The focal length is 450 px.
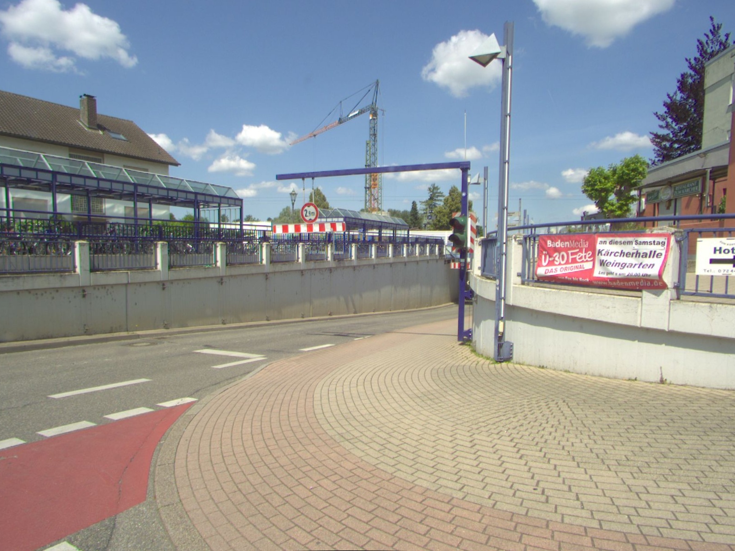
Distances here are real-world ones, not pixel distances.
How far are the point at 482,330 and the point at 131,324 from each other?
1016 centimetres

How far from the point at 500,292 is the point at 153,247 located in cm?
1326

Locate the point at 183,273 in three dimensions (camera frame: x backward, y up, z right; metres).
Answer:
(-14.76, 0.06, -6.14)

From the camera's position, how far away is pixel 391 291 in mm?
30398

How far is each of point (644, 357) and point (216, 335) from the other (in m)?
11.8

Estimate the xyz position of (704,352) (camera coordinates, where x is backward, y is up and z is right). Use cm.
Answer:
(-530, -84, 384)

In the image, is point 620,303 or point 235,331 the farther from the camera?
point 235,331

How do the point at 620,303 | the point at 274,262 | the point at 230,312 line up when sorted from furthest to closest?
the point at 274,262 > the point at 230,312 > the point at 620,303

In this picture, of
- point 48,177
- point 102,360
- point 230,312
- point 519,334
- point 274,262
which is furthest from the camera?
point 274,262

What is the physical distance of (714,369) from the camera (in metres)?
5.24

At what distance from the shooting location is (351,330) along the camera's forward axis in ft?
56.5

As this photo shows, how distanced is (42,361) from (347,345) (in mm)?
6601

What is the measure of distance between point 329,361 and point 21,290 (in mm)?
7893

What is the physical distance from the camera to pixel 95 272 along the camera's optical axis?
12.1m

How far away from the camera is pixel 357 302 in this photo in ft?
85.5

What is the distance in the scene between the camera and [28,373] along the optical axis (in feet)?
24.6

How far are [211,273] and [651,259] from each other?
13.6m

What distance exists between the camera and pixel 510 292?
787 centimetres

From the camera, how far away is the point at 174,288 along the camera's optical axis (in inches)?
573

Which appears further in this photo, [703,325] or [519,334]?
[519,334]

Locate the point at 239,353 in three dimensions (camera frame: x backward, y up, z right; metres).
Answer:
(-10.50, -1.78, -3.04)

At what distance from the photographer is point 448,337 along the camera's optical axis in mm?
14184

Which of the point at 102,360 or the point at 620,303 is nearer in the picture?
the point at 620,303
